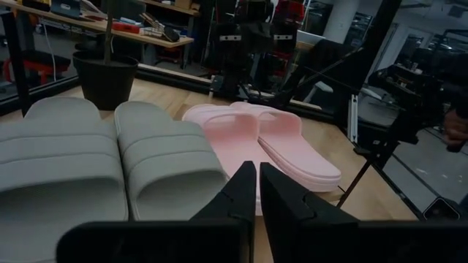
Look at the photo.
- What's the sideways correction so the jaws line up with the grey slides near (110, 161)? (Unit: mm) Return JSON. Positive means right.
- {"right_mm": -114}
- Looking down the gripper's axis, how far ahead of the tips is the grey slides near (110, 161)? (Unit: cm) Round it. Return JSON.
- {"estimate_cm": 8}
